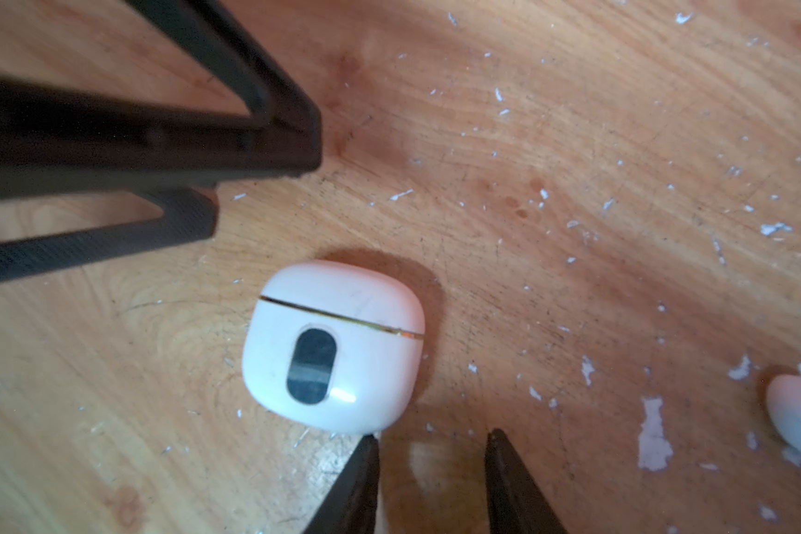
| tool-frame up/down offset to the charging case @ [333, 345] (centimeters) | up by 3 |
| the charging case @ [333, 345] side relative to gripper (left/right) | left |
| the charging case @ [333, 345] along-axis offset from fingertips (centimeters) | 1 |
